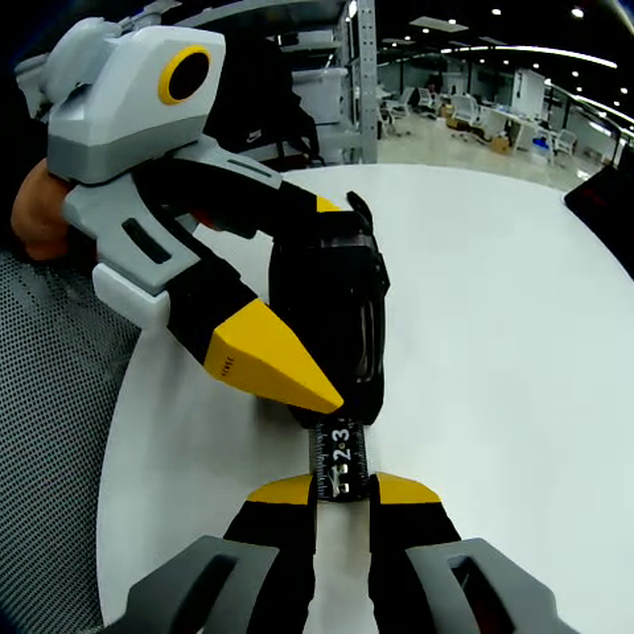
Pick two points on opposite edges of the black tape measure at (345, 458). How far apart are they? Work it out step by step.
Real size ~ 2.4 cm
Endpoints: (311, 460), (366, 457)
Size in the image = sqrt((366 - 311)**2 + (460 - 457)**2) = 55 px
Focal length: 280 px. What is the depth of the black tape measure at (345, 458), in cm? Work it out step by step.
Distance = focal length * real size / size in the image = 280 * 2.4 / 55 = 12.2 cm
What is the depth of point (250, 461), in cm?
13.0
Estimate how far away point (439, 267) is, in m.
0.206
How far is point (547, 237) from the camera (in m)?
0.236
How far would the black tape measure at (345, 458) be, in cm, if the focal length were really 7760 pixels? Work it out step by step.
Distance = focal length * real size / size in the image = 7760 * 2.4 / 55 = 338.6 cm
